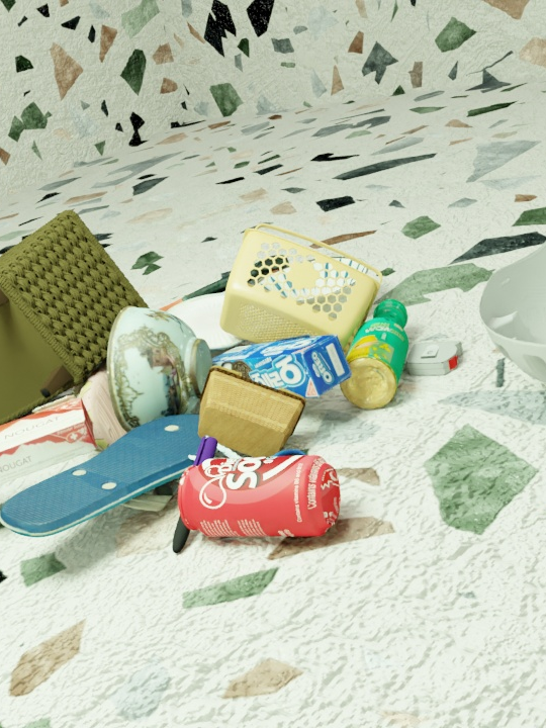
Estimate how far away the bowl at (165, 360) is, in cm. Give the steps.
Edge pixels: (131, 305), (131, 429)
Physical size ≈ 15.0 cm
Apparent size = 429 − 305 = 124 px
Focal length ≈ 930 px
Depth = focal length × physical size ÷ apparent size = 930 × 15.0 ÷ 124 = 112.5 cm
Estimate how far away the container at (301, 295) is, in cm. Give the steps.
Edge pixels: (230, 271), (366, 318)
Physical size ≈ 18.5 cm
Apparent size = √((366 − 230)² + (318 − 271)²) = 144 px
Depth = focal length × physical size ÷ apparent size = 930 × 18.5 ÷ 144 = 119.5 cm
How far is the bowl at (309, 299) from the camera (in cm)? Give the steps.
Edge pixels: (238, 292), (377, 292)
Physical size ≈ 20.1 cm
Apparent size = 377 − 238 = 139 px
Depth = focal length × physical size ÷ apparent size = 930 × 20.1 ÷ 139 = 134.5 cm
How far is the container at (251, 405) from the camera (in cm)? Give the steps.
Edge pixels: (201, 398), (292, 433)
Physical size ≈ 10.7 cm
Apparent size = √((292 − 201)² + (433 − 398)²) = 97 px
Depth = focal length × physical size ÷ apparent size = 930 × 10.7 ÷ 97 = 102.6 cm
